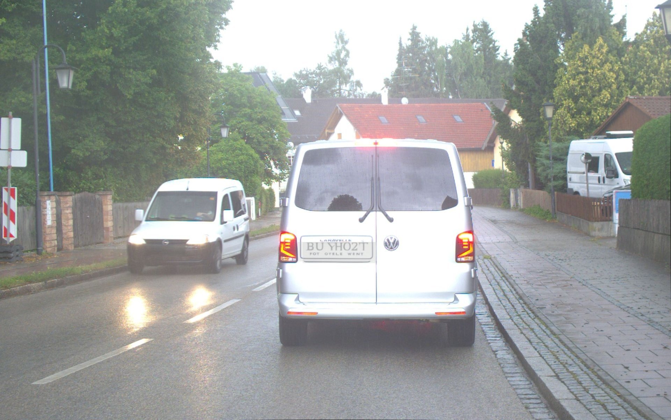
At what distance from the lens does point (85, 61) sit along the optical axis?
31467 mm

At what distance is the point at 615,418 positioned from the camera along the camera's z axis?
7.39 metres

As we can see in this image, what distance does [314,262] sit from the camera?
1046 cm

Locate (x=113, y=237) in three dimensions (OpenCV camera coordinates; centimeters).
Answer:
(-607, 86, 3306)

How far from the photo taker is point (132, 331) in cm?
1284

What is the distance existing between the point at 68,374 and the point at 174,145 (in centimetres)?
3044

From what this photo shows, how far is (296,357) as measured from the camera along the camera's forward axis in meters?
10.6

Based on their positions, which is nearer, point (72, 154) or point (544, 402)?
point (544, 402)

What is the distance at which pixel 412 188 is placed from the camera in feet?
34.5

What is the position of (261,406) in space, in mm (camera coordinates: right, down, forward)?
(-508, 1409, 8476)

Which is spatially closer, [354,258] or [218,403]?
[218,403]

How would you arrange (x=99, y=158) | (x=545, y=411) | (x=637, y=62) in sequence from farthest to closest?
(x=637, y=62) → (x=99, y=158) → (x=545, y=411)

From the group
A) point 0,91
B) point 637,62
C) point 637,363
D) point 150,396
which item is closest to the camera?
point 150,396

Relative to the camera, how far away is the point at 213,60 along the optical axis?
125ft

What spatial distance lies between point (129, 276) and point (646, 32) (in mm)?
31229

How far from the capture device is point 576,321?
12.7m

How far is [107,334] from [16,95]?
20.5 metres

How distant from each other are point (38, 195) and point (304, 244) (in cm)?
1722

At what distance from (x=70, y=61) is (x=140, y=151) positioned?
3233 mm

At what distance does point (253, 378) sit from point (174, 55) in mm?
26886

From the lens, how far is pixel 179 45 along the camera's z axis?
33.4 meters

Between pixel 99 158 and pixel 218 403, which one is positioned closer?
pixel 218 403

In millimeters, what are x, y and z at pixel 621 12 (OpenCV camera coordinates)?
(11224, -7438, 46544)
